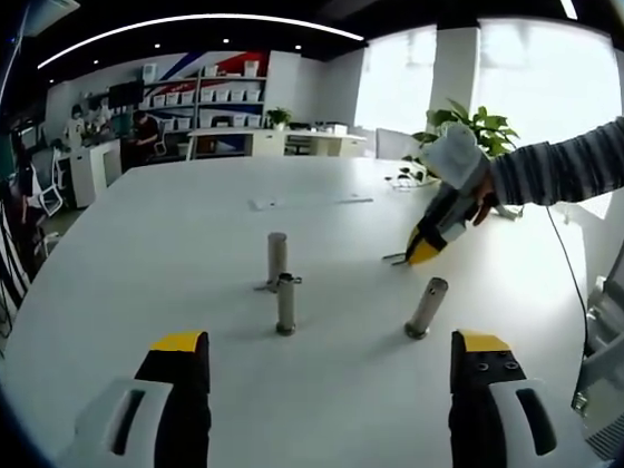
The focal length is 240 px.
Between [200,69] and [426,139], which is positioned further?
[200,69]

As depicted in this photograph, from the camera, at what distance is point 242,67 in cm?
417.9

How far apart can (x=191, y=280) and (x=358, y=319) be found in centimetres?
19.6

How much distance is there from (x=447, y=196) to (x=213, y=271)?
32.6 centimetres

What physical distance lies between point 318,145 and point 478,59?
270.6 centimetres

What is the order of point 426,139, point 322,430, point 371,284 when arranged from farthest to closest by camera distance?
point 426,139
point 371,284
point 322,430

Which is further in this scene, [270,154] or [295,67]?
[295,67]

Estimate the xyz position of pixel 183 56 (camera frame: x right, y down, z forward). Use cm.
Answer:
(-294.5, -392.0, 354.6)

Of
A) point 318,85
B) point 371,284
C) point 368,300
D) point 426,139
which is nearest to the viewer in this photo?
point 368,300

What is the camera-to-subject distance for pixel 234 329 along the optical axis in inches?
7.92

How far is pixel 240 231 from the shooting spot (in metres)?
0.37

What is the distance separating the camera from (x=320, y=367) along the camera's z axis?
0.17 meters

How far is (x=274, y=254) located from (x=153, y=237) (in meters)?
0.24

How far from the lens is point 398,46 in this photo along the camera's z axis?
2.79 metres

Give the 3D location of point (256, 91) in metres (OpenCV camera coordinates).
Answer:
(-1.248, -3.100, 4.410)

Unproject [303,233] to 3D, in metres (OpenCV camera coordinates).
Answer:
(-0.014, -0.001, 0.386)

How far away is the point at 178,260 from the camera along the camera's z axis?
0.28 m

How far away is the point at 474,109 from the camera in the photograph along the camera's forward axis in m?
1.96

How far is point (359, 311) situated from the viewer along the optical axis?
238mm

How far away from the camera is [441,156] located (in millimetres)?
233

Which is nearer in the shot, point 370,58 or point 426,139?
point 426,139

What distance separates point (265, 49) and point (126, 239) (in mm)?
5775

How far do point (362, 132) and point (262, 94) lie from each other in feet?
7.99
